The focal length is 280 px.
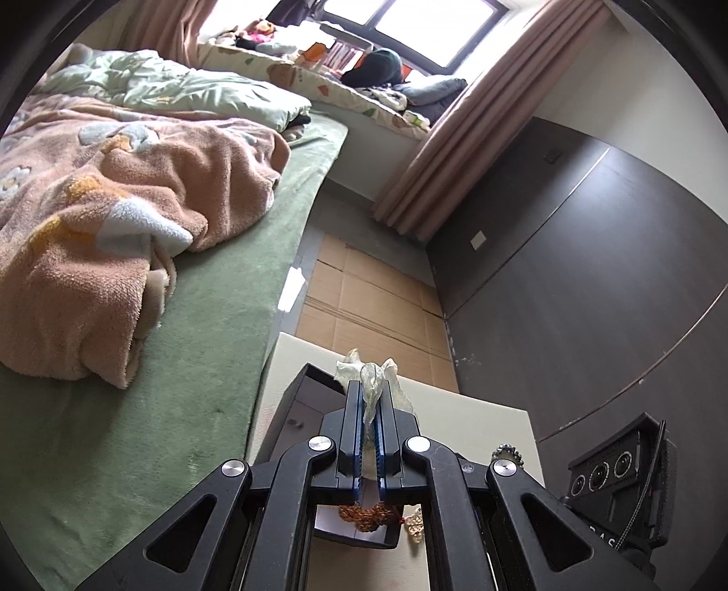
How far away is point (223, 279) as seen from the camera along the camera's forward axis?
28.0 cm

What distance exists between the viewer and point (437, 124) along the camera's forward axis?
1.21 metres

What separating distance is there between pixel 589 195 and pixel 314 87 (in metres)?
1.43

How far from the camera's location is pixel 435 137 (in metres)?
1.21

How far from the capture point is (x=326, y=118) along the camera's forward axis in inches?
44.62

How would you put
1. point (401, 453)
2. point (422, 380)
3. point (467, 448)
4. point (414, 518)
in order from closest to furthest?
point (401, 453) < point (414, 518) < point (467, 448) < point (422, 380)

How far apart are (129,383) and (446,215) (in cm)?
171.9

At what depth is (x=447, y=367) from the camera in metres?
1.15

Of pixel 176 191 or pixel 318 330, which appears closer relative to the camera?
pixel 176 191

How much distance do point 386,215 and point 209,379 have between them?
1.53 m

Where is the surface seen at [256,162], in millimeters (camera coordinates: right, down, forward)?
(-175, -245, 374)

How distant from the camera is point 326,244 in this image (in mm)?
1261

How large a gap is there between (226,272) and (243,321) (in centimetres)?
7.0

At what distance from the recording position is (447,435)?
31.2 cm

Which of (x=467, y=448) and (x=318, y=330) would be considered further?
(x=318, y=330)

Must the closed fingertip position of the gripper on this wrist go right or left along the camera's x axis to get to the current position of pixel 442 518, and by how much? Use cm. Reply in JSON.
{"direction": "right", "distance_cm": 1.8}

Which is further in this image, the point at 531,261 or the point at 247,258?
the point at 531,261

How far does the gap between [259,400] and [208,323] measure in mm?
89

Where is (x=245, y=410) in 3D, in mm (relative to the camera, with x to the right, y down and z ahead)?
(-104, 81, 216)

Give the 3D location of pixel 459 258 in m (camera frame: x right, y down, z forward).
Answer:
(0.501, -0.309, 1.432)

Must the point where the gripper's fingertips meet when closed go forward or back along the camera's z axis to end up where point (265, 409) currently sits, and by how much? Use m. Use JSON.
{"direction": "forward", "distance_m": 0.090}

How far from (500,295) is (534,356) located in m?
0.34

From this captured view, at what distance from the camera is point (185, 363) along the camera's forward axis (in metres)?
0.20

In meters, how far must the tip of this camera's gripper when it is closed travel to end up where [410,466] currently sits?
0.06

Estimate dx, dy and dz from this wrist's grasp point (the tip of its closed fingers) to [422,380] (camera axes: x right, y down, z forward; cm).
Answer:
(21.1, 20.5, 88.9)

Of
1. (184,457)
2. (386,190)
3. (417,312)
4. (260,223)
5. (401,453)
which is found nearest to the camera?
(401,453)

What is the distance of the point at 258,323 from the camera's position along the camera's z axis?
0.28m
